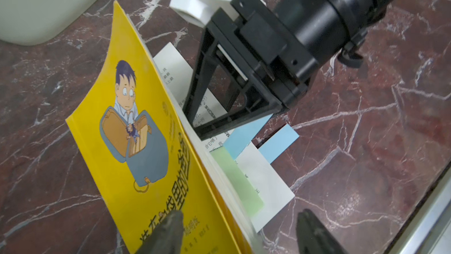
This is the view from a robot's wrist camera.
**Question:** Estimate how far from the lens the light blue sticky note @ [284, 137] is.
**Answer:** Maybe 22.7 centimetres.

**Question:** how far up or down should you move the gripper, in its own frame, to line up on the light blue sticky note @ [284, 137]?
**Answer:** The gripper should go 4.4 centimetres down.

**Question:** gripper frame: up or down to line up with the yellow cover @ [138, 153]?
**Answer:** Move the gripper down.

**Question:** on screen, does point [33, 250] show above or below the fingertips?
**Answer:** Point [33, 250] appears below the fingertips in the picture.

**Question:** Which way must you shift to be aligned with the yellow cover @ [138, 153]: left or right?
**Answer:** My answer: left.

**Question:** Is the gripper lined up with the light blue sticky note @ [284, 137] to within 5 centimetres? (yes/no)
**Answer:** no

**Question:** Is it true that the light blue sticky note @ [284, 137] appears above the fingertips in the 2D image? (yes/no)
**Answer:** Yes.

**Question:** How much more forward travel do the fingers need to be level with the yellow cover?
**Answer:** Approximately 7.0 centimetres.

